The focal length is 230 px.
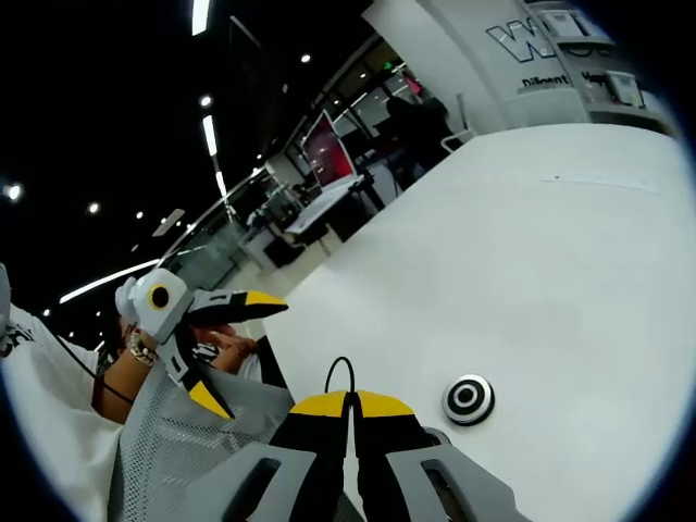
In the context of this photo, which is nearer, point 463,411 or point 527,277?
point 463,411

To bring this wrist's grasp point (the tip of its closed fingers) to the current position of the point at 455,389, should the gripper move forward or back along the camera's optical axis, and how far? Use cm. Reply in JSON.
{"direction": "forward", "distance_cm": 3.1}

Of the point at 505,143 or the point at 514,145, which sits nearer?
the point at 514,145

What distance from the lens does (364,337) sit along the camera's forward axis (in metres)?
0.30

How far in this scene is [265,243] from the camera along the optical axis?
10.759 ft

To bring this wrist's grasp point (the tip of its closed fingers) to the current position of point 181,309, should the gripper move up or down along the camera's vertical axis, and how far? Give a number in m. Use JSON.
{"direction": "up", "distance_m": 0.025}

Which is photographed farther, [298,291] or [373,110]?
[373,110]

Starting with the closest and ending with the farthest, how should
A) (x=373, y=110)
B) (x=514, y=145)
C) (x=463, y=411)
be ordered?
(x=463, y=411)
(x=514, y=145)
(x=373, y=110)

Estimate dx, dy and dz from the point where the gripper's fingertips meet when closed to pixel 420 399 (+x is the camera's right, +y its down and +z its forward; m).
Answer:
(0.060, 0.052, 0.060)

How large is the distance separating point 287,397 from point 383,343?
0.16 metres

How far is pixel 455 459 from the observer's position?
0.04m

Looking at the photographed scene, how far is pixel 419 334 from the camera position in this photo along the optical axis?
25.0 cm

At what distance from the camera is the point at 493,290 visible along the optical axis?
22.8 cm

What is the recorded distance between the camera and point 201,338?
0.821 ft

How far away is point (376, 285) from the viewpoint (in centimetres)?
37.9

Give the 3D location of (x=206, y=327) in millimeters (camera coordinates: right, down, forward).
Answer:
(-182, 64, 243)

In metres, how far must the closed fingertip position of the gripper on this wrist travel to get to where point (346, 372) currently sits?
0.15

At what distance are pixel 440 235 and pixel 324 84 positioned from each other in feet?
13.40

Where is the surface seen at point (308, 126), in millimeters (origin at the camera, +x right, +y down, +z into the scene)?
(-853, -2988, 3818)

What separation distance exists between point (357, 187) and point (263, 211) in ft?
9.99

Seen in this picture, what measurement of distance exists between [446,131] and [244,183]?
411.6cm

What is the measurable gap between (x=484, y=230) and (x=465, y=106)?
199.8cm

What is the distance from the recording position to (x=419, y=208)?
53.2 centimetres

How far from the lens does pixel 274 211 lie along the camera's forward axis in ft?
11.63

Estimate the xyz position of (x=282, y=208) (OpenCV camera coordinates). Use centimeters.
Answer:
(-115.8, -115.2, 362.4)

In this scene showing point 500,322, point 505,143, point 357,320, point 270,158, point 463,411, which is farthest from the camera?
point 270,158

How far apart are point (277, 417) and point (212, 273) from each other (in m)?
4.98
